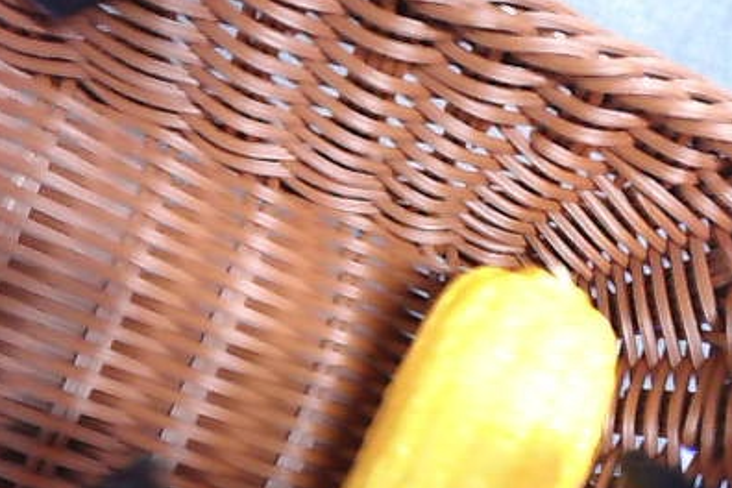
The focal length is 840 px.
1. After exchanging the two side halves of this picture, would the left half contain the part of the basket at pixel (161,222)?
no
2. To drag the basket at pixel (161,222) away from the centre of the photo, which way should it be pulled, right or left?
left
